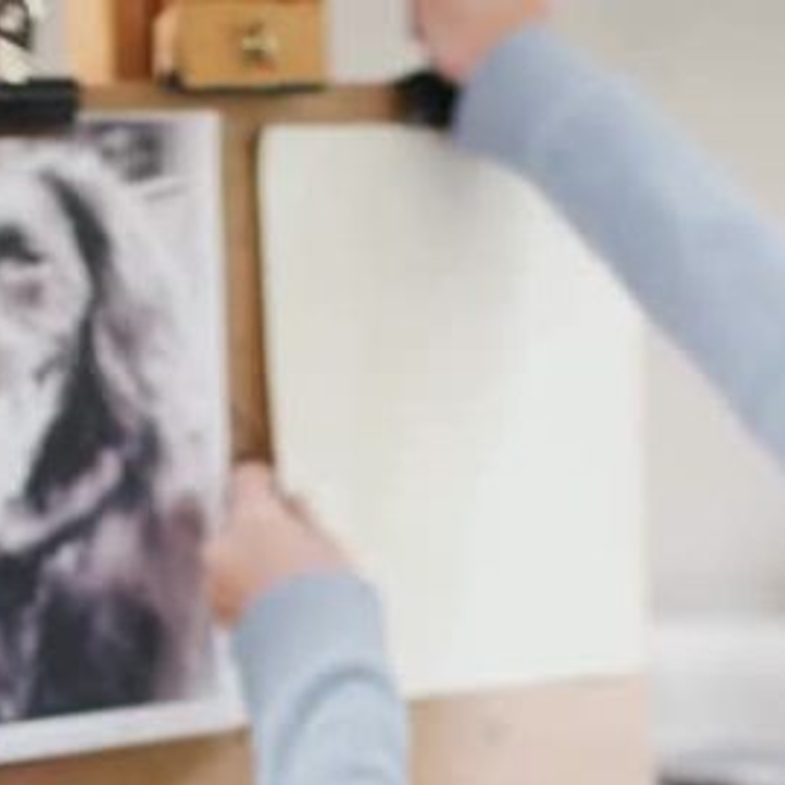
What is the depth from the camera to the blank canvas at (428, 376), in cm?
94.3
